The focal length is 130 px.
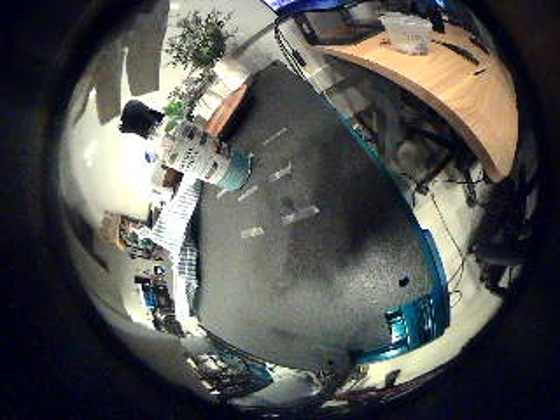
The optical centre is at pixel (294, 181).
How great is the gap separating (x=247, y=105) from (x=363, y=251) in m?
0.441

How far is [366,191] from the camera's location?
0.374 feet

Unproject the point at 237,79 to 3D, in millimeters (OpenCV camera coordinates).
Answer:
(-220, -349, 369)

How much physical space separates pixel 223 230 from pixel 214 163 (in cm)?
12.5

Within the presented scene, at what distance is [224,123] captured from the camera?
283 mm

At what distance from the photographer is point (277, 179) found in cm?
17.8

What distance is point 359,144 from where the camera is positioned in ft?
0.440

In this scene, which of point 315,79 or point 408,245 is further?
point 315,79

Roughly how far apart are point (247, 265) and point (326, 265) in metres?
0.114

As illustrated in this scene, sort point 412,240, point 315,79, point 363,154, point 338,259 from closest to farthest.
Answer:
point 412,240 < point 338,259 < point 363,154 < point 315,79

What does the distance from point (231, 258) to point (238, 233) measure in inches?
1.73

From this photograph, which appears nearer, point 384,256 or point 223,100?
point 384,256

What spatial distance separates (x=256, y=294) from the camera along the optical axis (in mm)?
129

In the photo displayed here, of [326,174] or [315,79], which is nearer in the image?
[326,174]

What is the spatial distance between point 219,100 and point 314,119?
48.0 cm

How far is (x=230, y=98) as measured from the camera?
399mm

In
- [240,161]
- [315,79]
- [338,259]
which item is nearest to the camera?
[338,259]

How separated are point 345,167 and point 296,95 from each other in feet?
0.624

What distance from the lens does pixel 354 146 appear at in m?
0.136

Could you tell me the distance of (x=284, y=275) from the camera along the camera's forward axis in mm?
123

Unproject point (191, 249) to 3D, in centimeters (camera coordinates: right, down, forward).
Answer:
(-25.1, 16.8, 22.5)

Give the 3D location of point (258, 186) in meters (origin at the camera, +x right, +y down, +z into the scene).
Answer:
(-0.062, 0.013, 0.195)

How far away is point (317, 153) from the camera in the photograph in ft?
0.520
